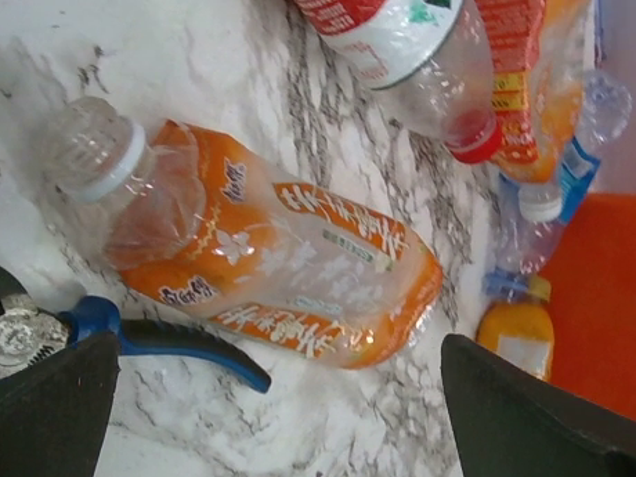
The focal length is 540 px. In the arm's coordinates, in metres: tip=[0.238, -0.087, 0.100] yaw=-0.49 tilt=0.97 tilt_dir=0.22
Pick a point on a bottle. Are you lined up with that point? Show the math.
Bottle: pixel (213, 232)
Going straight down, the gripper lands at: (146, 293)
Gap right in the image ≈ 0.008 m
Gap up in the image ≈ 0.025 m
Image right, in the arm's axes = (cos(yaw), sin(yaw)) = (cos(-0.49), sin(-0.49)) = (0.882, -0.471)
Image up, in the arm's axes = (-sin(yaw), cos(yaw)) = (0.471, 0.882)
Move = gap right × image right + gap up × image up = 0.008 × (0.882, -0.471) + 0.025 × (0.471, 0.882) = (0.019, 0.018) m
New position = tip + move = (0.238, -0.087) + (0.019, 0.018) = (0.257, -0.069) m
Distance to move = √(0.019² + 0.018²) = 0.026 m
Lined up (within 0.02 m)? 0.026 ≥ 0.02, so no
